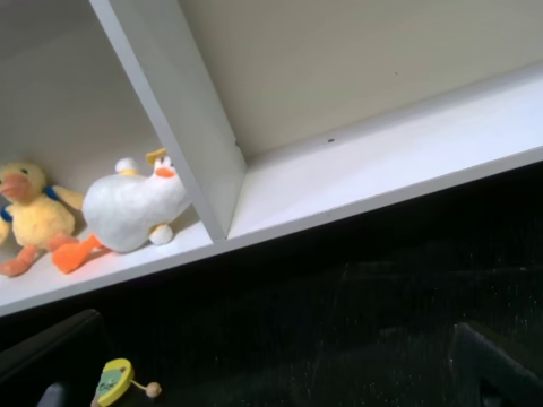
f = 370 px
Can you tell how far the rattle drum @ (115, 382) is from the camera?
Answer:
32.4 centimeters
Can you tell how far the yellow duck @ (27, 215) is from the camera?
Answer:
42.3 centimeters
how much to move the arm left or right and up or down so it lines up with the rattle drum @ (115, 382)
Answer:
15.0 centimeters to the left, 21.6 centimeters down
sideways move needed to align with the yellow duck @ (27, 215)?
Answer:
29.9 centimeters to the left
